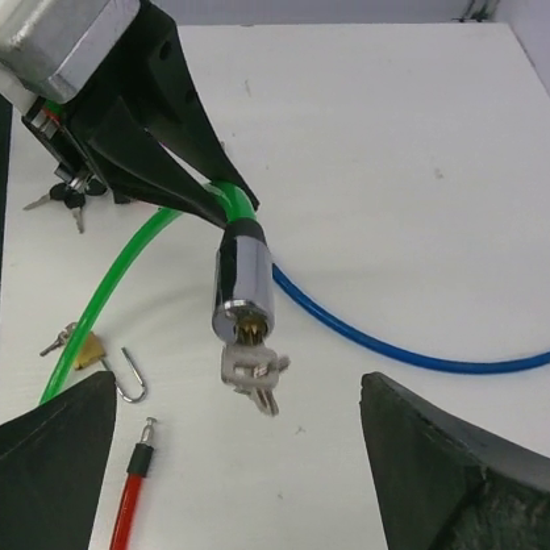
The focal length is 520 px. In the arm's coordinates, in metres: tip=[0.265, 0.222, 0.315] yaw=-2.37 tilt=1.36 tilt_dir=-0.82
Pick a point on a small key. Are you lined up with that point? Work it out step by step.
Small key: at (65, 334)
Spot straight below the gripper: (206, 518)
Offset right in the picture ≈ -0.137 m
Offset up in the picture ≈ 0.157 m
Picture right, in the arm's axes = (cos(yaw), sin(yaw)) = (cos(-2.37), sin(-2.37)) = (-0.717, -0.697)
Picture up, in the arm's axes = (-sin(yaw), cos(yaw)) = (0.697, -0.717)
Move = offset right × picture right + offset up × picture up = -0.137 × (-0.717, -0.697) + 0.157 × (0.697, -0.717) = (0.208, -0.017) m
Target = tip + move = (0.265, 0.222) + (0.208, -0.017) = (0.473, 0.205) m
Distance to move = √(0.208² + (-0.017)²) = 0.209 m
Lined up (within 0.02 m)? 0.209 ≥ 0.02, so no
